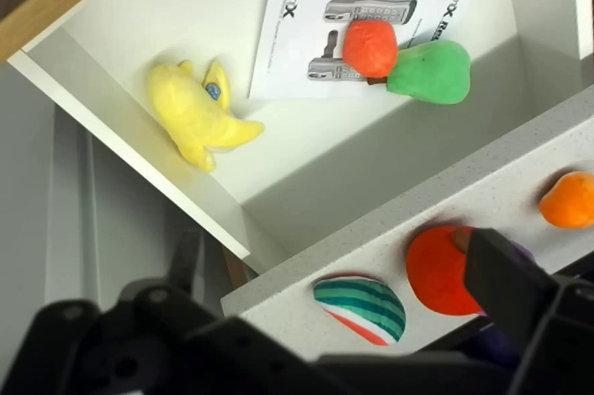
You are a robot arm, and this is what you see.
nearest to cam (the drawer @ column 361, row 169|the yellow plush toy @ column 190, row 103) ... The yellow plush toy
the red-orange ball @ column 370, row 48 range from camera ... 47.4 centimetres
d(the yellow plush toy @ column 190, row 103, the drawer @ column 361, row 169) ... 25.3 centimetres
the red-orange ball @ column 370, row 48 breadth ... 5.3 centimetres
